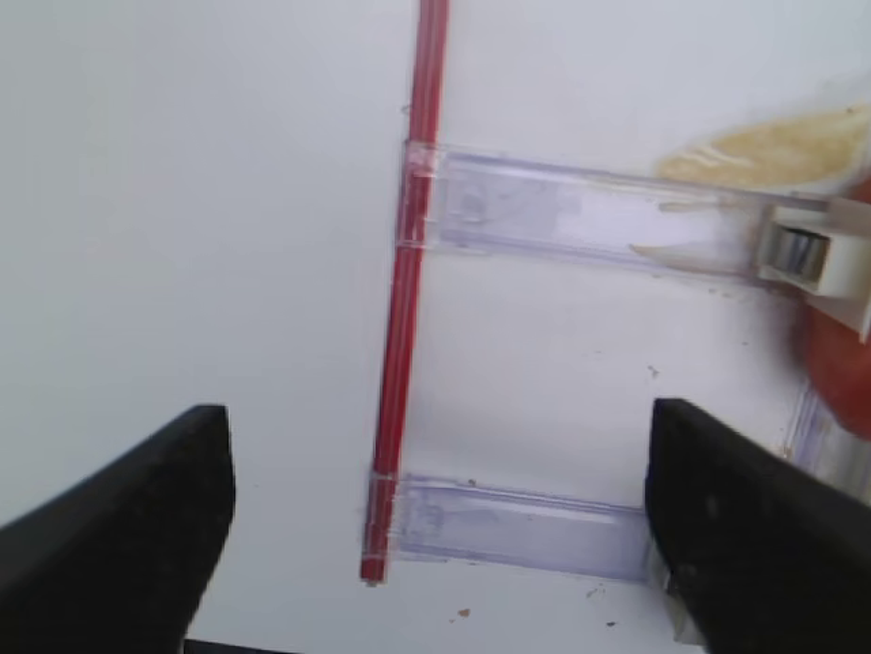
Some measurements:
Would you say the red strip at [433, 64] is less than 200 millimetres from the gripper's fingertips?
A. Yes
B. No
A.
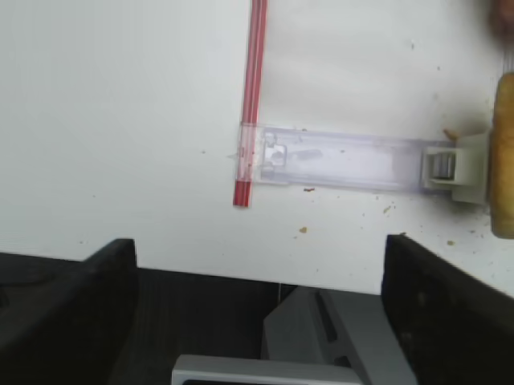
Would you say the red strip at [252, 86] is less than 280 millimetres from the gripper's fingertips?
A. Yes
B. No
A.
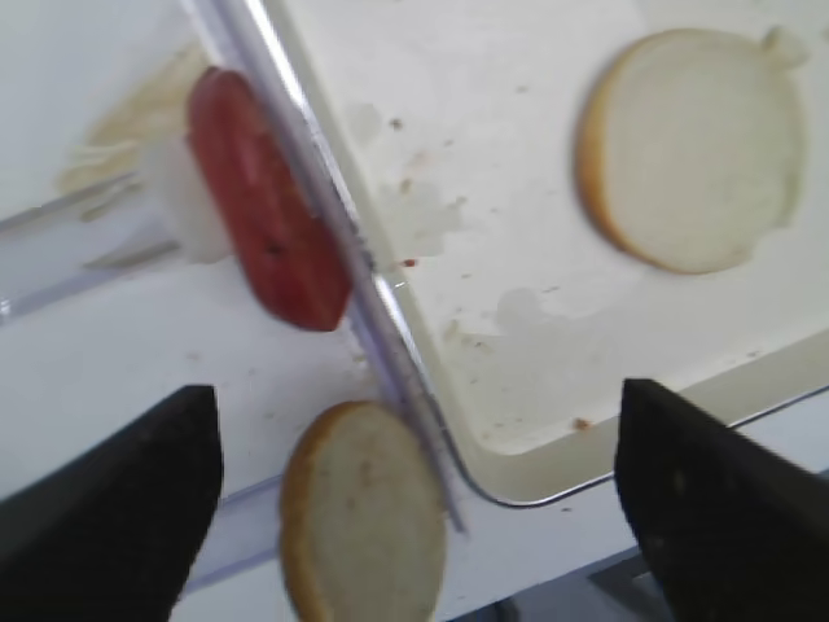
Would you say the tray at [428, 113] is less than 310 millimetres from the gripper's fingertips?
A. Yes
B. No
A.
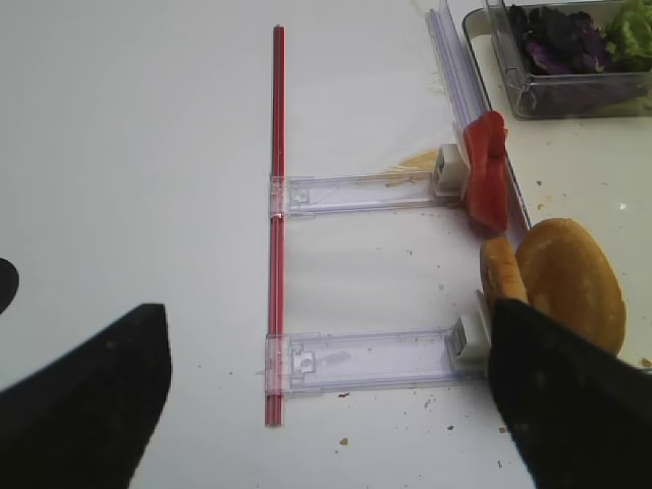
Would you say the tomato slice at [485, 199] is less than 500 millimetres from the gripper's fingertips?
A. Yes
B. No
A.
